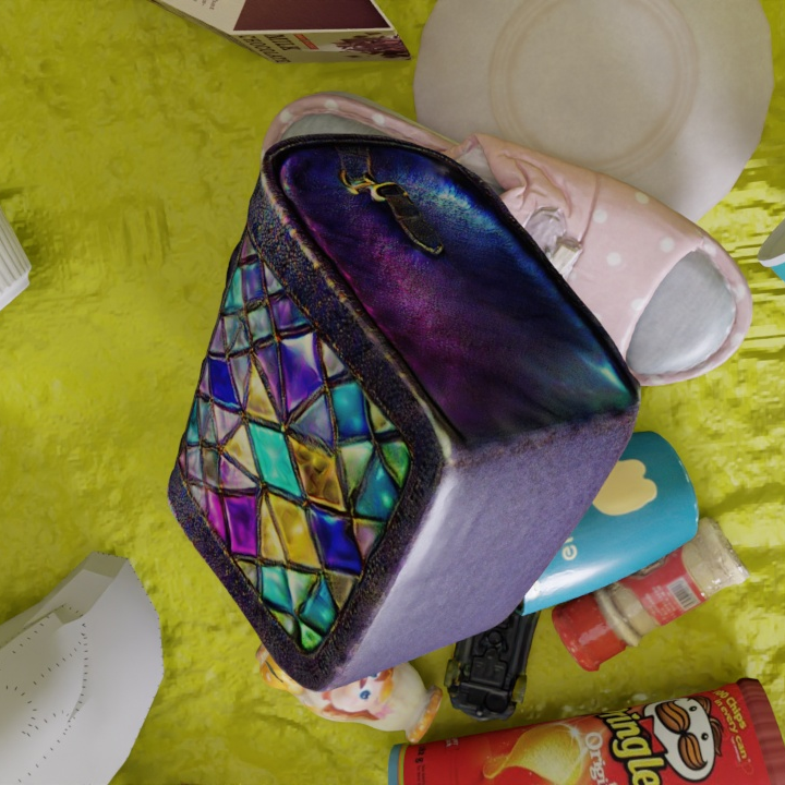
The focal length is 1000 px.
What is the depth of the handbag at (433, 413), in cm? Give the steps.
Edges: (332, 132), (332, 688)
Physical size: about 26.8 cm
Size in the image = 688 - 132 = 556 px
Distance from the camera = focal length * physical size / size in the image = 1000 * 26.8 / 556 = 48.2 cm
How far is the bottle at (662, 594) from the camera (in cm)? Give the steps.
Edges: (564, 645), (731, 544)
Physical size: about 11.1 cm
Size in the image = sqrt((731 - 564)^2 + (645 - 544)^2) = 195 px
Distance from the camera = focal length * physical size / size in the image = 1000 * 11.1 / 195 = 56.9 cm
